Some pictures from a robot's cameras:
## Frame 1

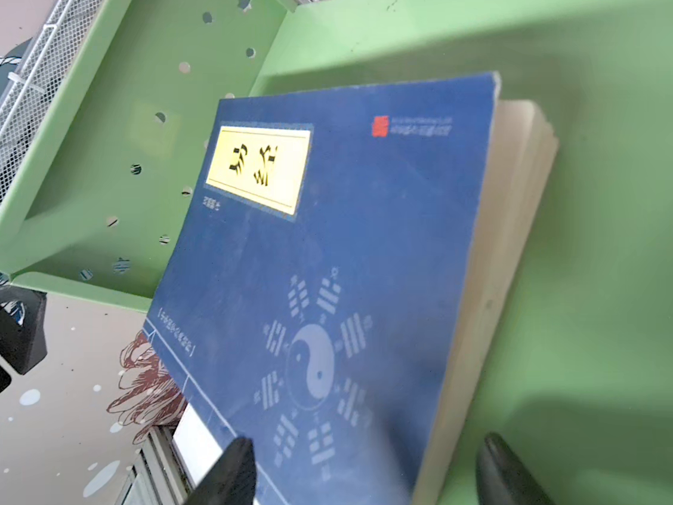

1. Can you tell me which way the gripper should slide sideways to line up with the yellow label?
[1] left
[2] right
1
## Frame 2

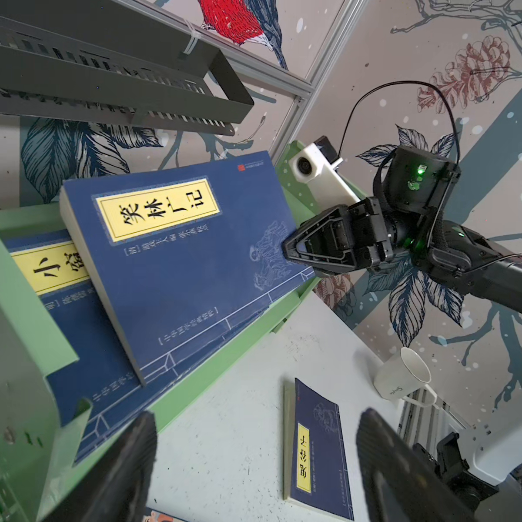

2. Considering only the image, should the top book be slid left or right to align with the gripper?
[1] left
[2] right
2
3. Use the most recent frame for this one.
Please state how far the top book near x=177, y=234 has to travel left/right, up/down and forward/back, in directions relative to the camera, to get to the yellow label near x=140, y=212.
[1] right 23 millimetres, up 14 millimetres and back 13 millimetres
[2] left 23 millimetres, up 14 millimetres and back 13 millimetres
2
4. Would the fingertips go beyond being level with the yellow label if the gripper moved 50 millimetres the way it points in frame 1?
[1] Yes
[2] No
2
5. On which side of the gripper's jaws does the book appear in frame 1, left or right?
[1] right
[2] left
2
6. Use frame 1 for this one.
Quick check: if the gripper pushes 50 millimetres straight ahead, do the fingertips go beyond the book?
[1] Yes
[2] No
1
